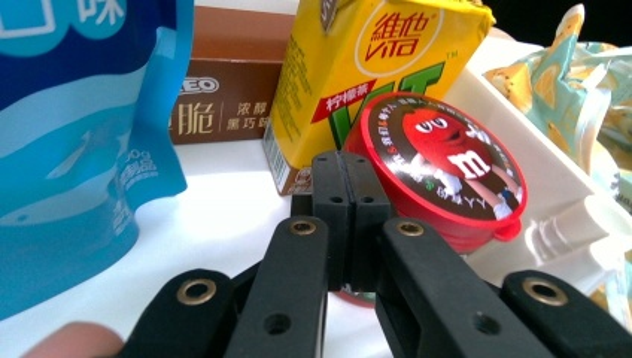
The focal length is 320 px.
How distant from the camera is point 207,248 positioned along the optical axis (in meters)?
0.143

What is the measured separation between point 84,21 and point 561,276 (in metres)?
0.143

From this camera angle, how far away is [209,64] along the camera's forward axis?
0.466 ft

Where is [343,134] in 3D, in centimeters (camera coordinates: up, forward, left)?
(2.0, 14.7, -1.3)

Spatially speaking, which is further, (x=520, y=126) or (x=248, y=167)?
(x=248, y=167)

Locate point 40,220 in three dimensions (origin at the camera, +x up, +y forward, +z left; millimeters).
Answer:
(-11, 85, 73)

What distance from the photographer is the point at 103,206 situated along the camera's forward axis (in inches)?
3.97

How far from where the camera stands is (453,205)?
3.52 inches

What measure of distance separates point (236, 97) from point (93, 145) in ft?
0.281

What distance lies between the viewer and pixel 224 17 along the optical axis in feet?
0.550

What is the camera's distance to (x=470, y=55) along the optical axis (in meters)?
0.133

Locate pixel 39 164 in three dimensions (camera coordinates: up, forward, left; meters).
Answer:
(0.003, 0.075, 0.064)

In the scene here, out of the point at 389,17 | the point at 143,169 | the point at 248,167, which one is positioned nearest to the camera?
the point at 389,17

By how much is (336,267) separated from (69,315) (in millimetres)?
103

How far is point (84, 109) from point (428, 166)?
9.1 cm

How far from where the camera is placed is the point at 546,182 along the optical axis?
126 mm

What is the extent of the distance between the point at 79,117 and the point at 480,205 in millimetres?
107

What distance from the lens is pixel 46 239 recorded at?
0.302 ft

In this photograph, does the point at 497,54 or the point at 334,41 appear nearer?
the point at 334,41

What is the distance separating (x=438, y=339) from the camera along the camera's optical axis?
0.048 meters

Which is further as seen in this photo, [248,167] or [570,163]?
[248,167]

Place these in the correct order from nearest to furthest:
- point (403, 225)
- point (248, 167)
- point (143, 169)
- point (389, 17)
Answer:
point (403, 225)
point (389, 17)
point (143, 169)
point (248, 167)

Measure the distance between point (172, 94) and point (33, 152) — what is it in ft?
0.139
